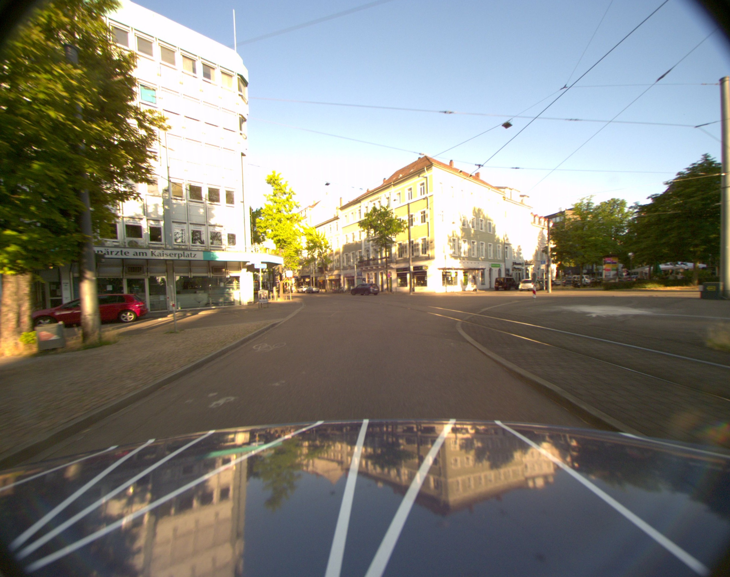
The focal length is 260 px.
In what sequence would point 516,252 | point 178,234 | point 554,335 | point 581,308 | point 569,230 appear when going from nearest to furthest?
point 554,335 → point 581,308 → point 178,234 → point 569,230 → point 516,252

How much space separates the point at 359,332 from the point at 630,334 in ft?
26.2

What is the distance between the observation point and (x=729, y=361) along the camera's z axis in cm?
471

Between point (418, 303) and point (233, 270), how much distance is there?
14642 mm

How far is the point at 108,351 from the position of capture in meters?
7.17

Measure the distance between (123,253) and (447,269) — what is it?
109 feet

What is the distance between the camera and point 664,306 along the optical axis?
1251cm

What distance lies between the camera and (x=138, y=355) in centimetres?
667

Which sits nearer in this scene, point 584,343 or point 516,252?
point 584,343

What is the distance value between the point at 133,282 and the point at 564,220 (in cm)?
4934

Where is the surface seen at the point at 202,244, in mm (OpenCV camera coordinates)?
(-14096, -4008, 22070)

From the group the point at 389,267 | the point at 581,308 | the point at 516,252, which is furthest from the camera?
the point at 516,252

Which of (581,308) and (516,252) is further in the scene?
(516,252)

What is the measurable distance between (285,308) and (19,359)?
13.2 m

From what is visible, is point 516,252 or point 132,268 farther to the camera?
point 516,252

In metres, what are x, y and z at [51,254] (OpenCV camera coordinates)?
(-8.25, -0.96, 6.72)

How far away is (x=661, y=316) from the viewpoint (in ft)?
32.5

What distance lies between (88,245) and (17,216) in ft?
4.34

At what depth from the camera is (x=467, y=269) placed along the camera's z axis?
39243 millimetres

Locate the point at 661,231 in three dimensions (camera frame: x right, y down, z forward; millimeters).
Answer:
(28263, -5744, 24552)

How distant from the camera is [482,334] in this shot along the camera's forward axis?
8.30 meters

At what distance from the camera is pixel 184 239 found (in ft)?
69.8

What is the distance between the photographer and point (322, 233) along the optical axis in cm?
4866
